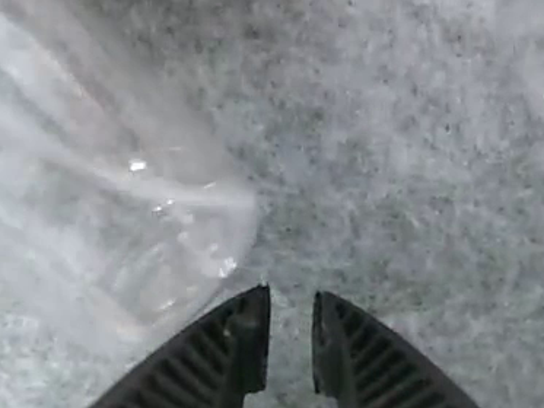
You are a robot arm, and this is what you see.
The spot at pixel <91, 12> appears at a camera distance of 17.8 centimeters.
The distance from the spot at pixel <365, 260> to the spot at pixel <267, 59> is 6.0 centimeters.
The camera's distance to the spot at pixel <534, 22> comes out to 17.5 centimeters.
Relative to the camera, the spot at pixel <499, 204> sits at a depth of 17.3 centimeters.
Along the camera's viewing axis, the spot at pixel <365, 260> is 17.2 centimeters out.
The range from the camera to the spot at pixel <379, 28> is 17.9 centimeters.
